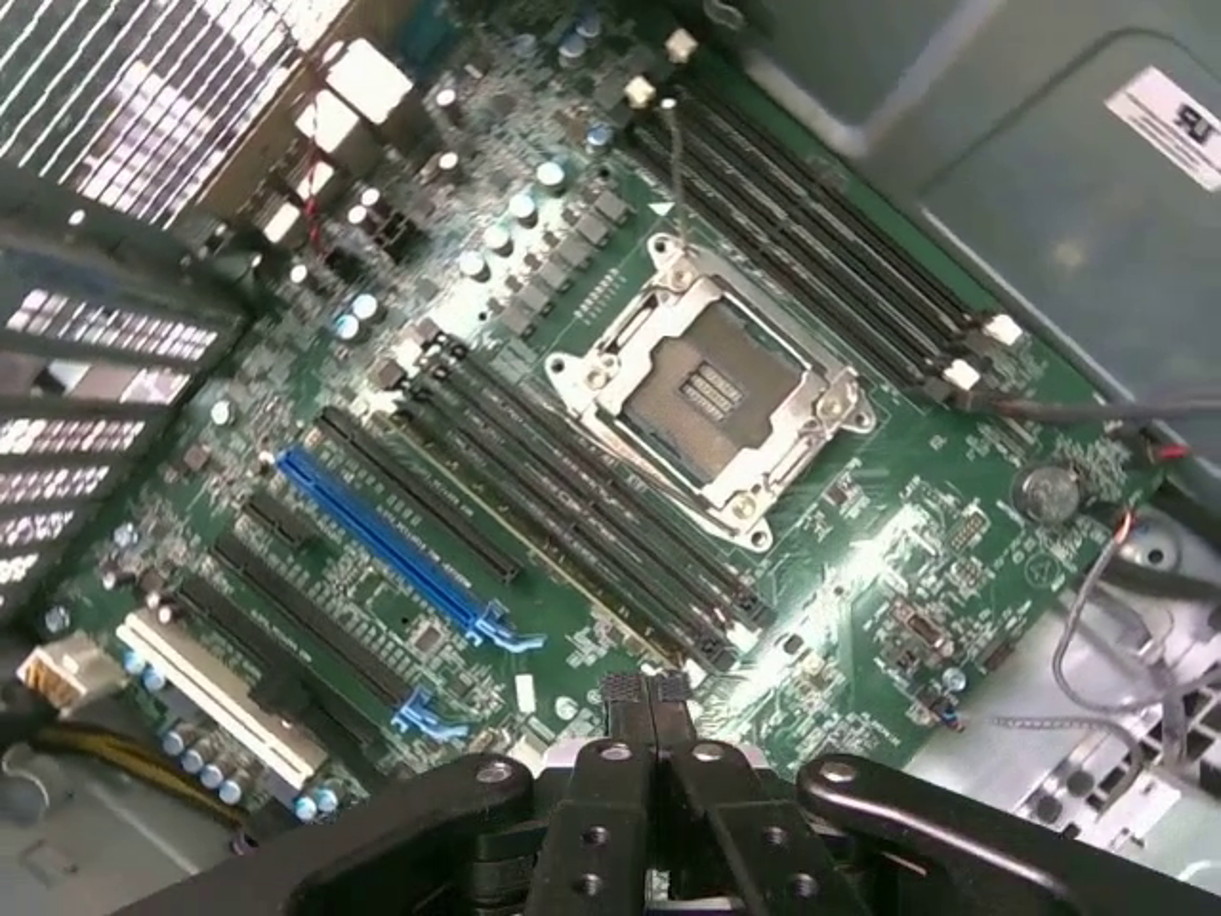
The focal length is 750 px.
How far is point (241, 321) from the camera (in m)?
0.27
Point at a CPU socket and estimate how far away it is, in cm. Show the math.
Location: (706, 390)
Opposite edges: (621, 314), (801, 471)
Apparent size = √((801 − 621)² + (471 − 314)²) = 239 px
Physical size ≈ 8.4 cm
Depth = focal length × physical size / apparent size = 750 × 8.4 / 239 = 26.4 cm
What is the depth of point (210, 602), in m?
0.27
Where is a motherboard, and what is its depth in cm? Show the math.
Location: (620, 418)
Opposite edges: (284, 277), (899, 764)
Apparent size = √((899 − 284)² + (764 − 277)²) = 784 px
Physical size ≈ 28.6 cm
Depth = focal length × physical size / apparent size = 750 × 28.6 / 784 = 27.4 cm
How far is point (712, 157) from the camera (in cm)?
26.4
